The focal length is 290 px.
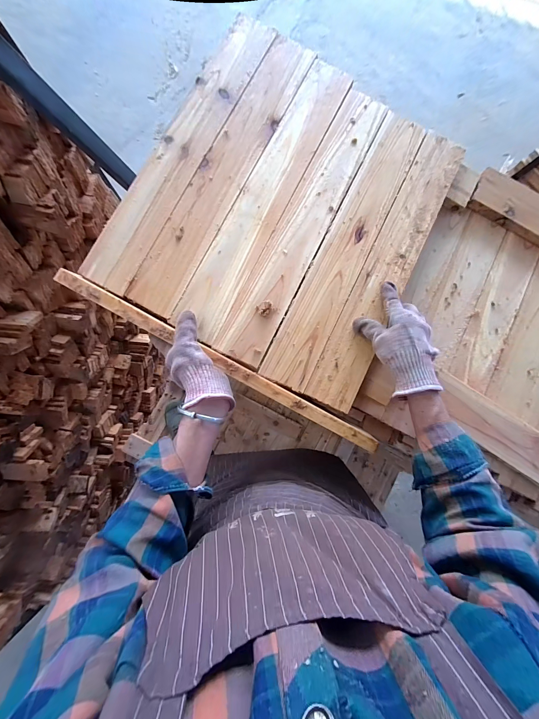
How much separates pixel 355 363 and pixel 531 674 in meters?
0.315

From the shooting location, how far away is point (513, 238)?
51.3cm

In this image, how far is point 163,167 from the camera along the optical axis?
42.9cm

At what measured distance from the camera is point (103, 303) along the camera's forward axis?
1.259ft

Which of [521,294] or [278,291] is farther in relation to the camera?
[521,294]

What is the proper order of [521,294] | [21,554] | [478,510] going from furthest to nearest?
1. [21,554]
2. [521,294]
3. [478,510]

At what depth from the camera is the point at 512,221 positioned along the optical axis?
502 millimetres

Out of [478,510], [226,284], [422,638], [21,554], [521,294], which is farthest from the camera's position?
[21,554]

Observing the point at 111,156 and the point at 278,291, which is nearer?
the point at 278,291

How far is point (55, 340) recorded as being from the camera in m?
0.963

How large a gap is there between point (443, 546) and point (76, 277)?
0.540m

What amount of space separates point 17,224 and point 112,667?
1023 mm

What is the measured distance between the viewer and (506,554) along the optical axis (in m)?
0.245

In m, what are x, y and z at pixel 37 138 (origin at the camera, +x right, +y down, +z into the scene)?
(-0.606, -0.577, 0.745)

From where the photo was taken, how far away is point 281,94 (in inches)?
18.19

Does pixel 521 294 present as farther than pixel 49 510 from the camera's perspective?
No

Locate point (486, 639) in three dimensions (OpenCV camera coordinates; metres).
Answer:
(0.125, 0.161, 0.165)

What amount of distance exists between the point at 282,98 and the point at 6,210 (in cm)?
75.7

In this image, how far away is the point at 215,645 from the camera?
0.170 m

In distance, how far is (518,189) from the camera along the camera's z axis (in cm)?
50.4

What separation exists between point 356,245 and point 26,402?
3.466 ft

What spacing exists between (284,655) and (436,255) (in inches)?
22.18

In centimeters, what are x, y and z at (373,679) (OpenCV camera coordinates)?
(5.9, 18.0, 16.1)
